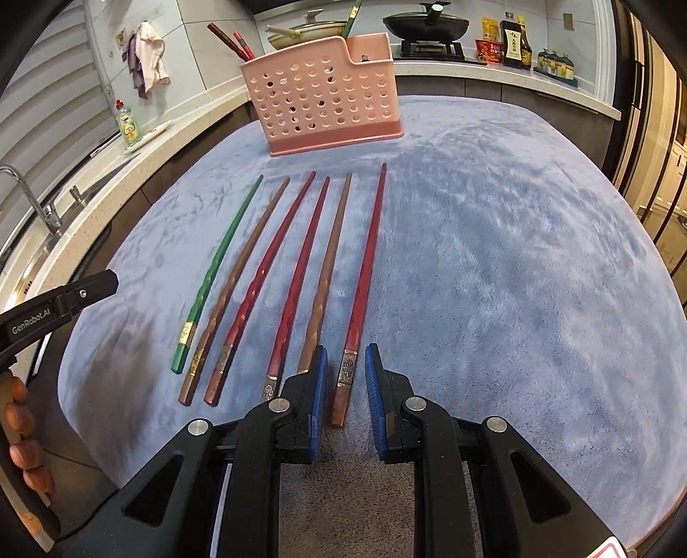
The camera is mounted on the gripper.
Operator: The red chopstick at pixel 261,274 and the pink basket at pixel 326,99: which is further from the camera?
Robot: the pink basket
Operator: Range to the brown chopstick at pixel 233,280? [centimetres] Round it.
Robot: approx. 19 cm
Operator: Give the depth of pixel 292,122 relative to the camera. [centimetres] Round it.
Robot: approx. 29 cm
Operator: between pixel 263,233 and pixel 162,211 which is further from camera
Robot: pixel 162,211
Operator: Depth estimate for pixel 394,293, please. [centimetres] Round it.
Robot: approx. 16 cm
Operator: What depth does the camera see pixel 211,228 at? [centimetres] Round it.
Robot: approx. 25 cm
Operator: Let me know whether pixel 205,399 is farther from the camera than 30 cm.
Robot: no
